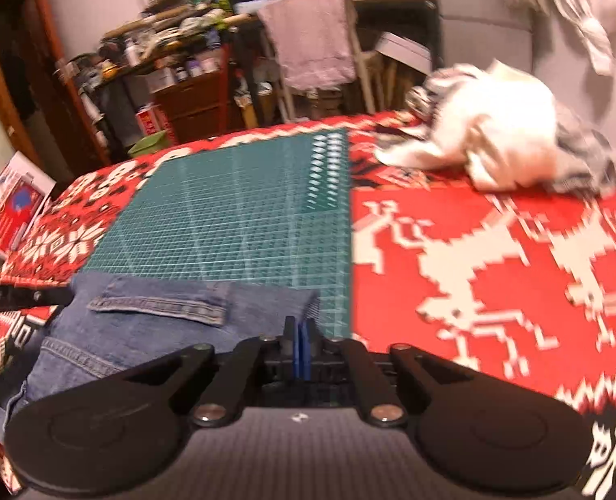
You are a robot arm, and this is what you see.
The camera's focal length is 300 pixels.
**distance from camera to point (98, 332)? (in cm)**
about 16.5 centimeters

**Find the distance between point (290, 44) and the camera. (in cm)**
about 89.1 centimeters

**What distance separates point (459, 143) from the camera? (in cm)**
about 23.8 centimeters

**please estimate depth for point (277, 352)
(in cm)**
about 10.0 centimeters

